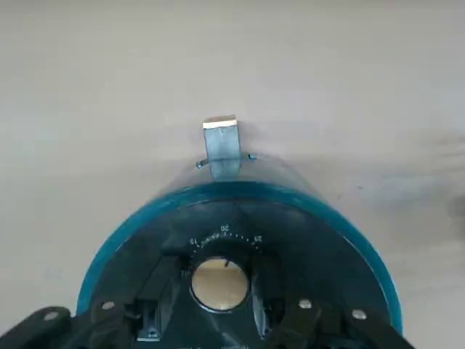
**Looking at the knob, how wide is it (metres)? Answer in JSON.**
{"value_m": 0.029}

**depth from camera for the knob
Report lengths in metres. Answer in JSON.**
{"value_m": 0.148}

